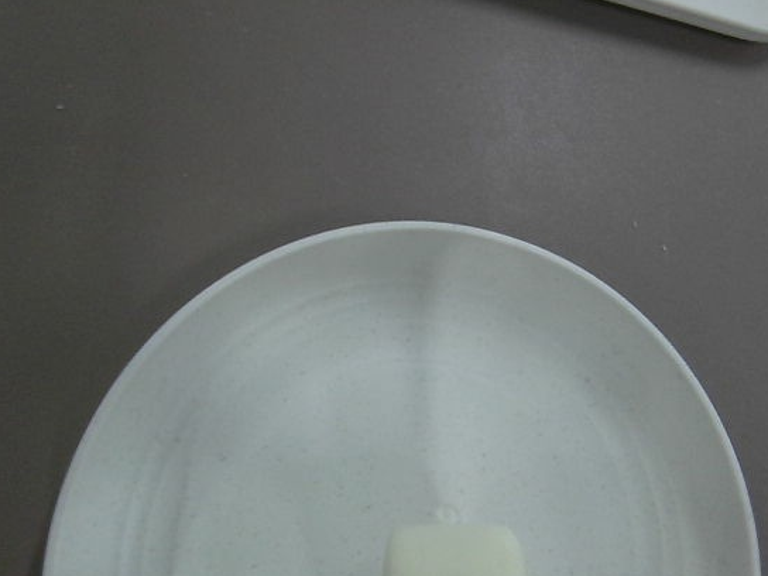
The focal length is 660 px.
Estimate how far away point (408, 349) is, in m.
0.22
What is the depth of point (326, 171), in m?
0.23
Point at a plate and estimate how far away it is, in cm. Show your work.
Position in the image: (381, 376)
Endpoints: (84, 436), (726, 436)
Size in pixels = 726 - 84 = 642 px
Physical size: about 18.8 cm
Depth = focal length * physical size / size in pixels = 660 * 18.8 / 642 = 19.3 cm
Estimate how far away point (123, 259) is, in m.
0.21
